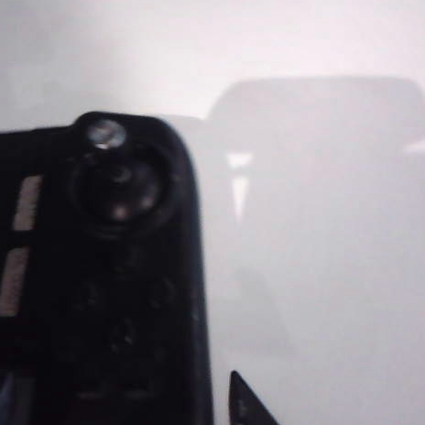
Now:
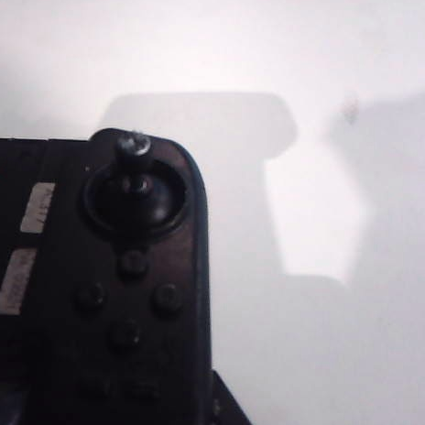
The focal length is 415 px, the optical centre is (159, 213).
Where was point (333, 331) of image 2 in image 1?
out of view
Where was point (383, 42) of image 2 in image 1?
out of view
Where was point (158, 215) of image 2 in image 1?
moved
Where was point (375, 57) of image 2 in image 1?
out of view
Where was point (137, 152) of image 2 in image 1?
moved
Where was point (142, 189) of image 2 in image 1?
moved
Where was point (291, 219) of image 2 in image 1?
out of view
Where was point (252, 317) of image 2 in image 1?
out of view
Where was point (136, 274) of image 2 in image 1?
moved
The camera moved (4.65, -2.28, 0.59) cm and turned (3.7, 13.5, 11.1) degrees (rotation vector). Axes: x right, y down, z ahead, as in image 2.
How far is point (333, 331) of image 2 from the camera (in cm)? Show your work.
In image 1: out of view, so can't triangulate
Depth by eye: about 14.0 cm
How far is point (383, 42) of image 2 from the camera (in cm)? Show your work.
In image 1: out of view, so can't triangulate
Depth by eye: about 21.8 cm
